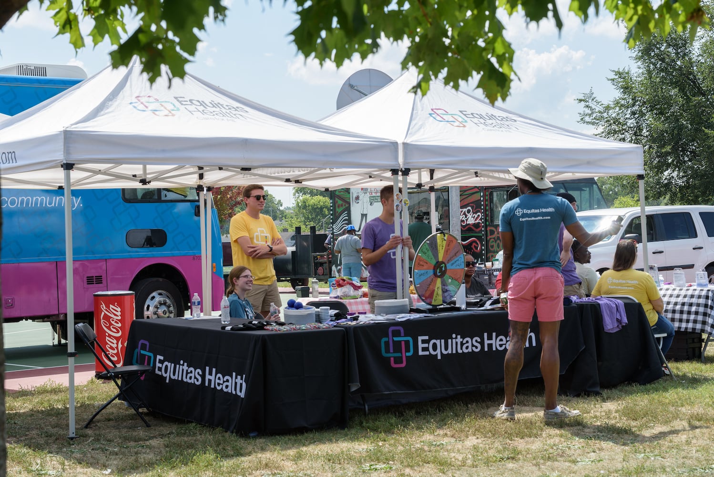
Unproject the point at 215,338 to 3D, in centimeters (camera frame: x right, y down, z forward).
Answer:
(-101, 71, 563)

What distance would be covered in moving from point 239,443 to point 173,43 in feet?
10.2

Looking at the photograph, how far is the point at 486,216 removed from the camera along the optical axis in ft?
54.7

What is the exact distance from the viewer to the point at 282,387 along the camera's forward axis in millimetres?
5332

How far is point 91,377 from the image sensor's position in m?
8.34

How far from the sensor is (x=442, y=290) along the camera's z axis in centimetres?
672

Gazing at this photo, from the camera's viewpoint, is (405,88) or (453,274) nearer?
(453,274)

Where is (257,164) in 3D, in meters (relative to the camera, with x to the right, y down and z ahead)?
(-0.77, -0.58, 6.14)

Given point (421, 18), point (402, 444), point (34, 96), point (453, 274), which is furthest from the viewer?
point (34, 96)

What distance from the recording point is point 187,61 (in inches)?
110

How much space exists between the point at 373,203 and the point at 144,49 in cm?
1666

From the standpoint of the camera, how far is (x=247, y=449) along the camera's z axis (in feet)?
16.5

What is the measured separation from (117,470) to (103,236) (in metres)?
5.82

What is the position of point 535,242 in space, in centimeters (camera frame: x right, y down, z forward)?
(124, 3, 546)

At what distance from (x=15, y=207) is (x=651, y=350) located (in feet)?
23.8

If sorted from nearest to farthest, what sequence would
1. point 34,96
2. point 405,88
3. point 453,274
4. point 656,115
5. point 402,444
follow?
point 402,444, point 453,274, point 405,88, point 34,96, point 656,115

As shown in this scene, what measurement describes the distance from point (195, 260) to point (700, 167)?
18.5 m

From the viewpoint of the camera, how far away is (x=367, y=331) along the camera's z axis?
5.73 m

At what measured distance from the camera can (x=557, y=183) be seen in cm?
1625

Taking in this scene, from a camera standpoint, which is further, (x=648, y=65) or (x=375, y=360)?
(x=648, y=65)

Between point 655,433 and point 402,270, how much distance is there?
2.57m

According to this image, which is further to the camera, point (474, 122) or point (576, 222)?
point (474, 122)

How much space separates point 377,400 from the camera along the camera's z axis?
5984 millimetres
